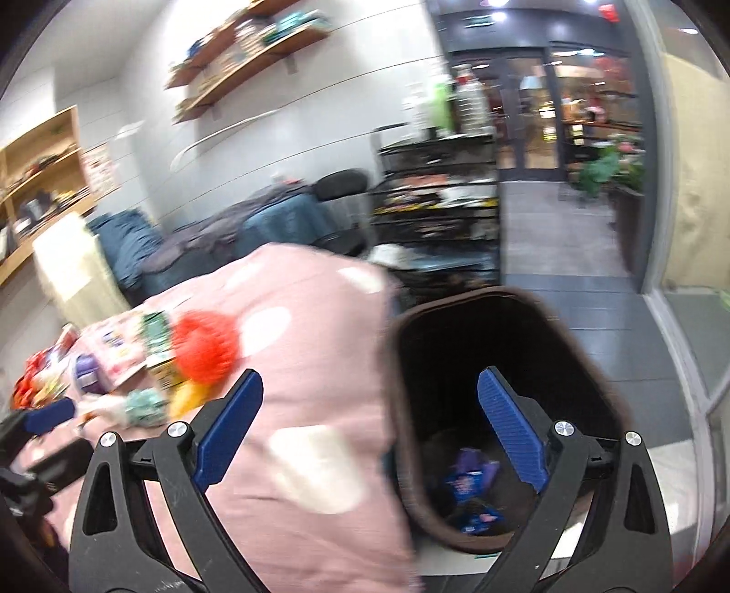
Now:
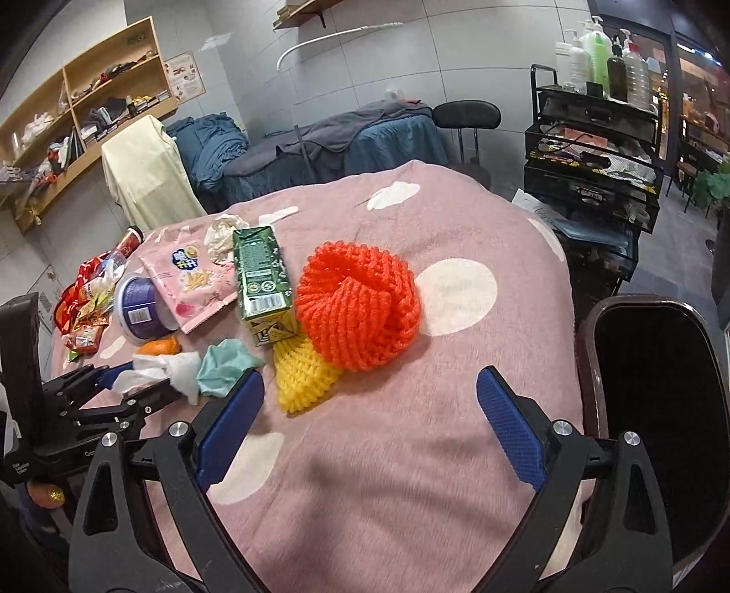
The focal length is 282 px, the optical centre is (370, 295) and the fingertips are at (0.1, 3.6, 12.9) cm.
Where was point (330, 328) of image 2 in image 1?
[187, 362]
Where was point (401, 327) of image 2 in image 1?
[222, 353]
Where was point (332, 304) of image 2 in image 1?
[187, 348]
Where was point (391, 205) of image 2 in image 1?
[239, 283]
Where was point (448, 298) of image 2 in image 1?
[258, 333]
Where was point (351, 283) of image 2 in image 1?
[193, 333]
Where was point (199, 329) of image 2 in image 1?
[127, 384]
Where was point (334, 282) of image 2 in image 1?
[188, 335]
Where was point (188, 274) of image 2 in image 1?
[117, 349]
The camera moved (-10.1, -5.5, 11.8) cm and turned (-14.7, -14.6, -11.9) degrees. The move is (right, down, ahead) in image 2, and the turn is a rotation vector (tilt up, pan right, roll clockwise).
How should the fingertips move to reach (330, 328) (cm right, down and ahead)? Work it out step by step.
Match in image 1: (187, 362)
Lens distortion: too large to triangulate
Depth by eye ≈ 17.0 cm
Right of the camera = (x − centre x) × depth ÷ focal length = (330 − 370) × 17.0 ÷ 282 = -2.4 cm
Down from the camera = (y − centre y) × depth ÷ focal length = (328 − 295) × 17.0 ÷ 282 = 2.0 cm
Offset = (right, down, depth) − fingertips = (-2.4, 2.0, 17.0) − (0.1, 3.6, 12.9) = (-2.5, -1.6, 4.1) cm
Between the fingers? no
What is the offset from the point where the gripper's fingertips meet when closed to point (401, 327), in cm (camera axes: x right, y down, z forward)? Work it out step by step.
Match in image 1: (222, 353)
Lens distortion: too large to triangulate
Depth by eye ≈ 16.8 cm
Right of the camera = (x − centre x) × depth ÷ focal length = (401 − 370) × 16.8 ÷ 282 = 1.8 cm
Down from the camera = (y − centre y) × depth ÷ focal length = (327 − 295) × 16.8 ÷ 282 = 1.9 cm
Offset = (right, down, depth) − fingertips = (1.8, 1.9, 16.8) − (0.1, 3.6, 12.9) = (1.7, -1.7, 3.9) cm
Between the fingers? no
